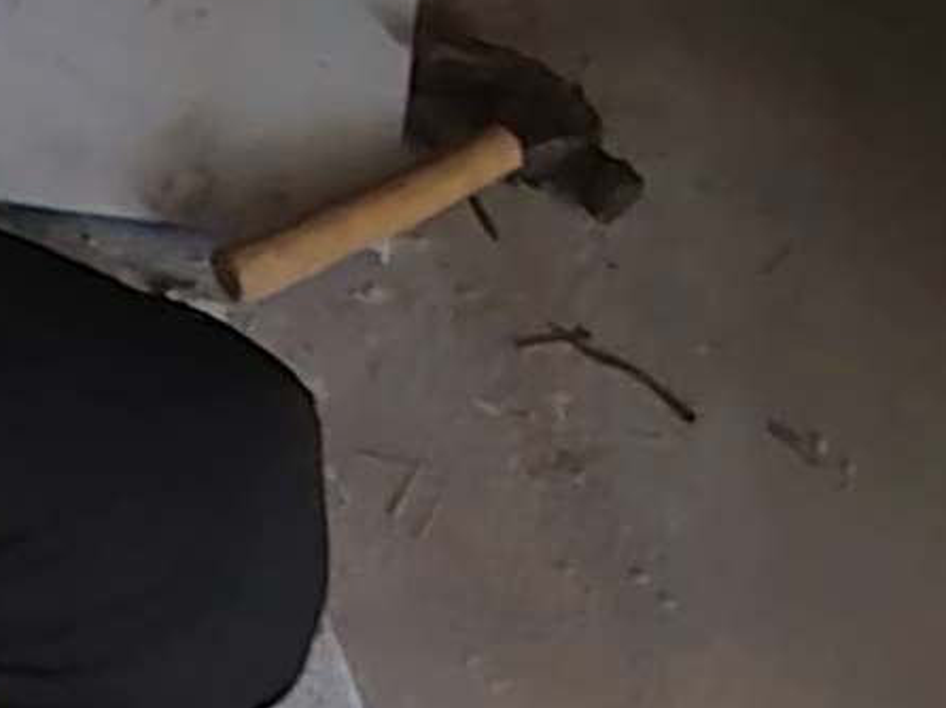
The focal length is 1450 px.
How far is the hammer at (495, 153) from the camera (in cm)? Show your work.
Edges: (212, 269), (632, 171)
True span across the line of sight ≈ 20.9 cm
Apparent span = √((632 - 212)² + (269 - 171)²) = 431 px
Distance = focal length × true span / apparent span = 1450 × 20.9 / 431 = 70.3 cm
